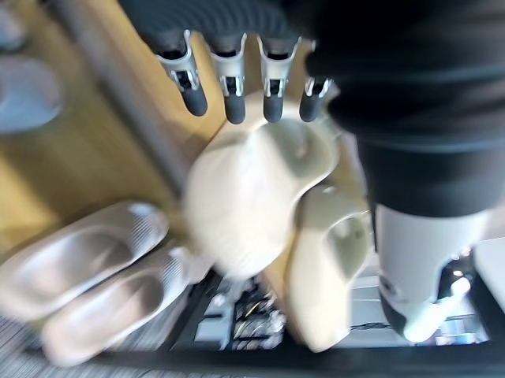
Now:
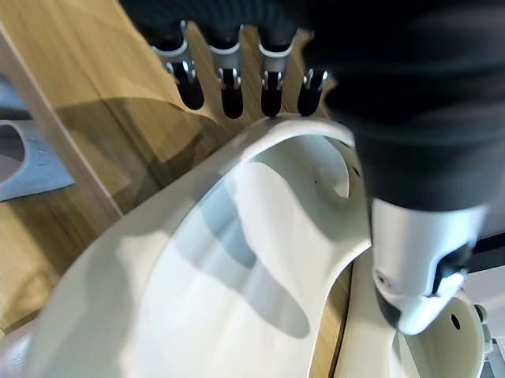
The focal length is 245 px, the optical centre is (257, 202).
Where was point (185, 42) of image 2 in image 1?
on the gripper
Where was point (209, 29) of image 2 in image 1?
on the gripper
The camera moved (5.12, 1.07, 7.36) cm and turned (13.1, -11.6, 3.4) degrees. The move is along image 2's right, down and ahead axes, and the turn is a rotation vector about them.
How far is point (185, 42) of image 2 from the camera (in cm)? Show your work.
In image 1: it moves with the camera, so can't triangulate
Depth by eye ~ 10.4 cm
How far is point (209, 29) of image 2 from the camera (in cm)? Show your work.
In image 1: it moves with the camera, so can't triangulate
Depth by eye ~ 8.9 cm
